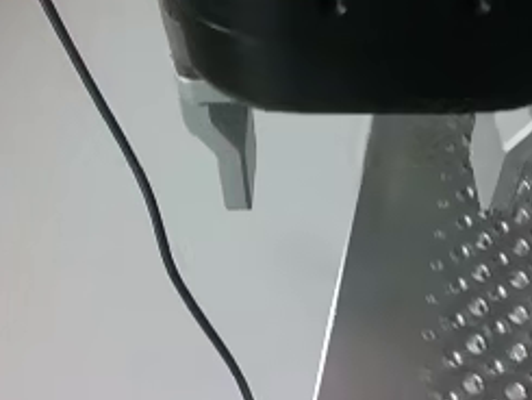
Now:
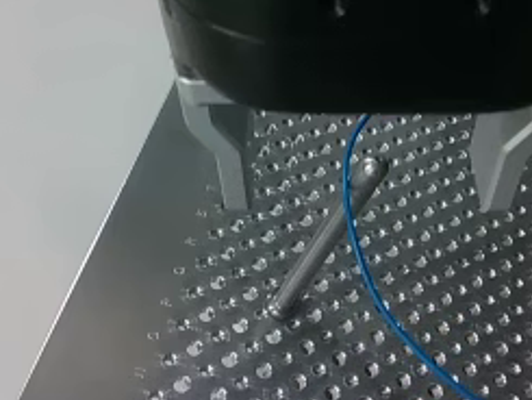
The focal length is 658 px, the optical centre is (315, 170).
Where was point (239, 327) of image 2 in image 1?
[517, 316]
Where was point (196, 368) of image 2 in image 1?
[483, 366]
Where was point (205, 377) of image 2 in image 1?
[495, 374]
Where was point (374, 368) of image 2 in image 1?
out of view
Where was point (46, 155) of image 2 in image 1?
[281, 176]
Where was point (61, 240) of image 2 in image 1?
[314, 254]
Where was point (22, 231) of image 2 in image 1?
[276, 251]
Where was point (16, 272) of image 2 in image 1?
[280, 291]
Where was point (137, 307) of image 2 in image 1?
[405, 309]
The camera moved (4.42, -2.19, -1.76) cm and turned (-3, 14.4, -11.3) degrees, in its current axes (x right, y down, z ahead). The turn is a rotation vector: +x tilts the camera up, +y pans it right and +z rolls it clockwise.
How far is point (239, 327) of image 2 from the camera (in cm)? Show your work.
Same point in image 1: (517, 316)
Lens distortion: small
With the camera's turn undone = (517, 316) rotated by (3, -14.4, 11.3) degrees = (318, 294)
Parallax in x = 318 - 239 = 79 px
Pixels from centre = 318 - 315 = 3 px
Depth = (focal length × move right - pixels from centre × move ahead) / parallax = (658 × 4.42 - 3 × (-1.76)) / 79 = (2908.36 - (-5.28)) / 79 = 2913.64 / 79 = 36.9 cm
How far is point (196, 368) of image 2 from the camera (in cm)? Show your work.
Same point in image 1: (483, 366)
Lens distortion: small
With the camera's turn undone = (483, 366) rotated by (3, -14.4, 11.3) degrees = (278, 337)
Parallax in x = 278 - 196 = 82 px
Pixels from centre = 278 - 315 = -37 px
Depth = (focal length × move right - pixels from centre × move ahead) / parallax = (658 × 4.42 - (-37) × (-1.76)) / 82 = (2908.36 - 65.12) / 82 = 2843.24 / 82 = 34.7 cm
